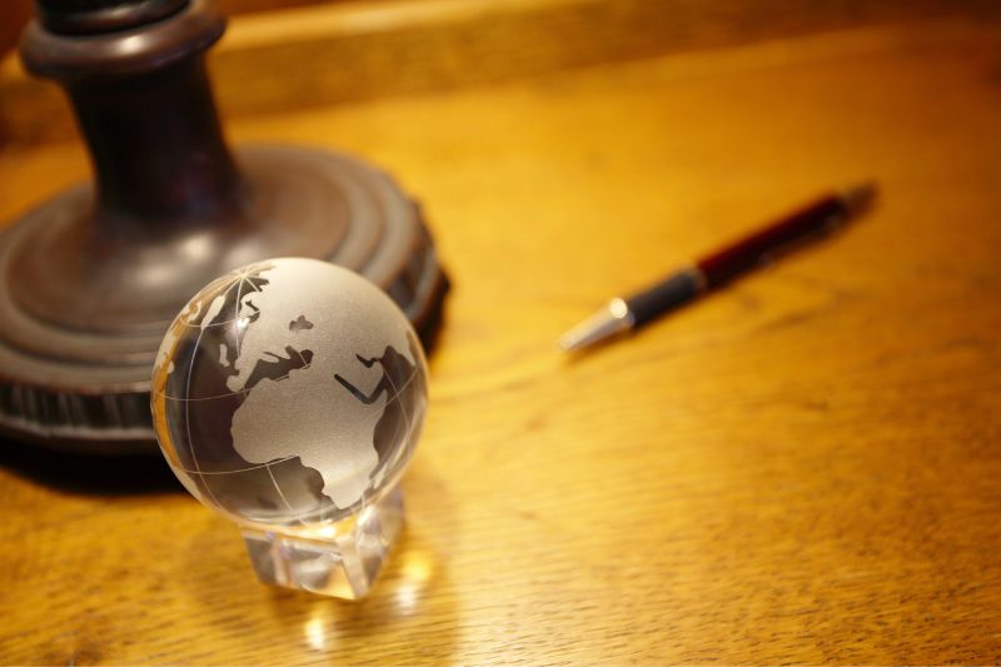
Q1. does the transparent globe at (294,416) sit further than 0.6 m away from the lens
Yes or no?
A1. No.

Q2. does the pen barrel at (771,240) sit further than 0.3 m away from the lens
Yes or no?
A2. Yes.

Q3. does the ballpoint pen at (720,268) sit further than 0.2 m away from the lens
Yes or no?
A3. Yes.

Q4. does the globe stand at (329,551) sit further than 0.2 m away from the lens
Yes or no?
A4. Yes.

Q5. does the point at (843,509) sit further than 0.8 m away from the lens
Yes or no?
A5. No.

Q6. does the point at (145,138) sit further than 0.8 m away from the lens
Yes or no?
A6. No.

